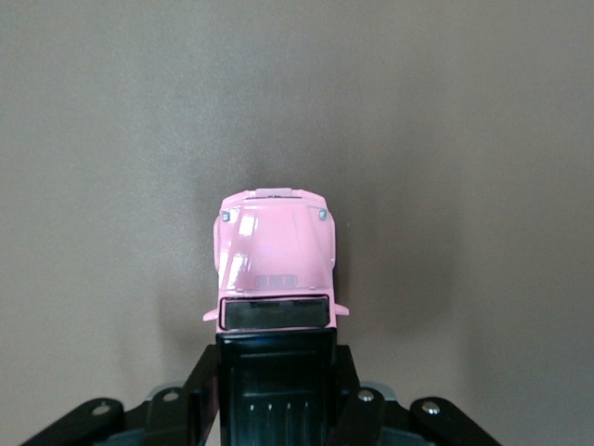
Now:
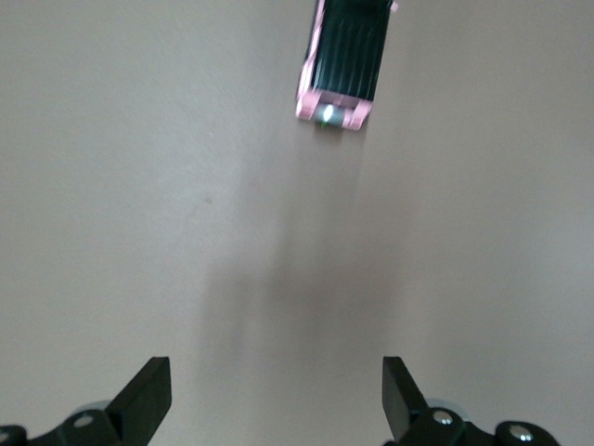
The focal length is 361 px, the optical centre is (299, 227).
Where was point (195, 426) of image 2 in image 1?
out of view
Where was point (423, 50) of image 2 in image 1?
[468, 347]
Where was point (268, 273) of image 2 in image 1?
out of view
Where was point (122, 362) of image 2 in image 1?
out of view
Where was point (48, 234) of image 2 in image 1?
out of view
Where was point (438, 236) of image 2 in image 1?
out of view
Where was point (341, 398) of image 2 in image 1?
out of view
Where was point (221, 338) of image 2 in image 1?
out of view
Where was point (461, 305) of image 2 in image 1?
out of view
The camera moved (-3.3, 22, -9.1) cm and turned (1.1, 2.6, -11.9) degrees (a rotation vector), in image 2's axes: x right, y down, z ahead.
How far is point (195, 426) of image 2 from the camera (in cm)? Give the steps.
Same point in image 1: out of view, so can't triangulate
Depth by eye ≈ 28.1 cm
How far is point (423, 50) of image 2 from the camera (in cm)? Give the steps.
Same point in image 1: (468, 347)
Lens distortion: small
Without the rotation = (468, 347) rotated by (-1.1, -2.6, 11.9) degrees = (421, 383)
Disparity in y = 383 - 50 = 333 px
Pixels from centre = 383 - 227 = 156 px
Depth = (focal length × move down - pixels from centre × move ahead) / disparity = (361 × 22 - 156 × (-9.1)) / 333 = (7942 - (-1419.6)) / 333 = 9361.6 / 333 = 28.1 cm
